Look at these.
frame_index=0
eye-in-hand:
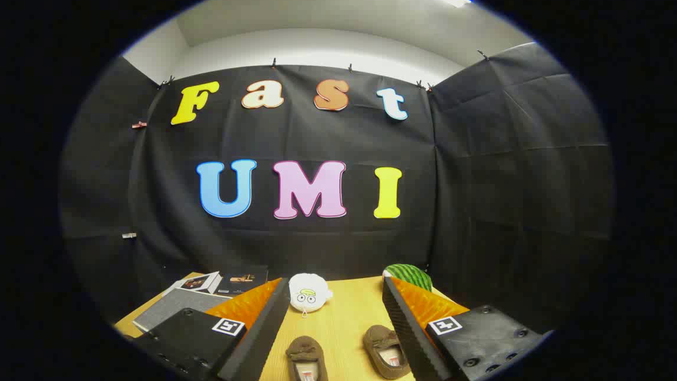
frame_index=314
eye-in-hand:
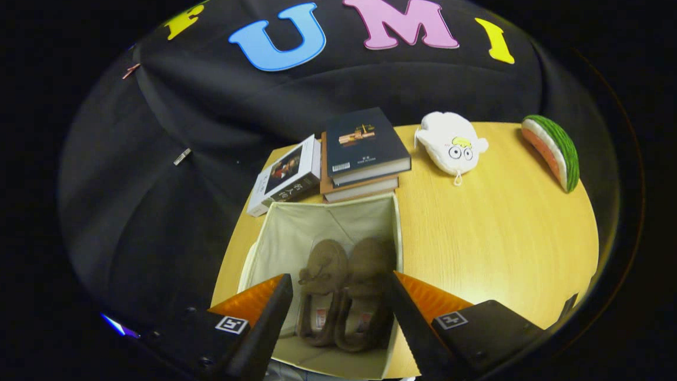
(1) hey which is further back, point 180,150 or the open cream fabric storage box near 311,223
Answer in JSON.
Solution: {"value": "point 180,150"}
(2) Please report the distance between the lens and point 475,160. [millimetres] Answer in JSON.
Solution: {"value_mm": 377}
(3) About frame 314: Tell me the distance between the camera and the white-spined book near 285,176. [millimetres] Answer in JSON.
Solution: {"value_mm": 519}
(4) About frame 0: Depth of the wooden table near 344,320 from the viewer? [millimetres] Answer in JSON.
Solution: {"value_mm": 491}
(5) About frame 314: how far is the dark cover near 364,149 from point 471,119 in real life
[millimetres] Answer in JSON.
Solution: {"value_mm": 629}
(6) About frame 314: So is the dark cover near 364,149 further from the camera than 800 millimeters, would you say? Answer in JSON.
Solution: {"value": false}
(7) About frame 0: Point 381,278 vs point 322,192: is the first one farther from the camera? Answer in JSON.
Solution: {"value": false}
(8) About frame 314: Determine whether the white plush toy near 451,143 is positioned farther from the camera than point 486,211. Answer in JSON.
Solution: {"value": true}
